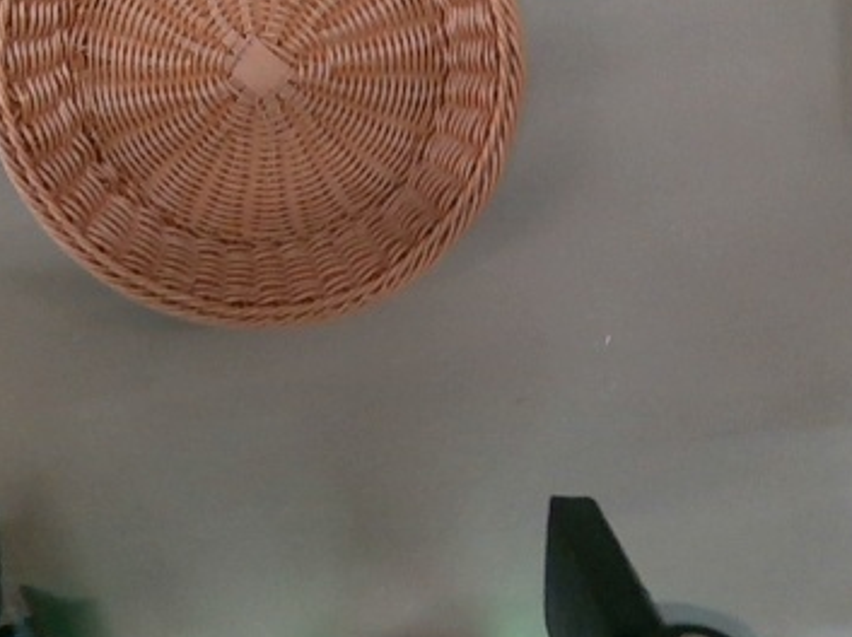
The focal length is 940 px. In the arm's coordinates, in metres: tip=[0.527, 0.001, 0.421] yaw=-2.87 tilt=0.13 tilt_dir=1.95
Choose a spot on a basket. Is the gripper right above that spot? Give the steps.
Basket: pixel (254, 61)
Where the gripper would land: (313, 98)
Offset right in the picture: about -0.033 m
Offset up in the picture: about 0.022 m
Picture right, in the arm's axes = (cos(yaw), sin(yaw)) = (cos(-2.87), sin(-2.87)) = (-0.963, -0.268)
Picture up, in the arm's axes = (-sin(yaw), cos(yaw)) = (0.268, -0.963)
Move = offset right * picture right + offset up * picture up = -0.033 * (-0.963, -0.268) + 0.022 * (0.268, -0.963) = (0.038, -0.012) m
New position = tip + move = (0.527, 0.001) + (0.038, -0.012) = (0.565, -0.011) m
Distance to move = sqrt(0.038^2 + (-0.012)^2) = 0.040 m
Lined up (within 0.02 m)? 0.040 >= 0.02, so no
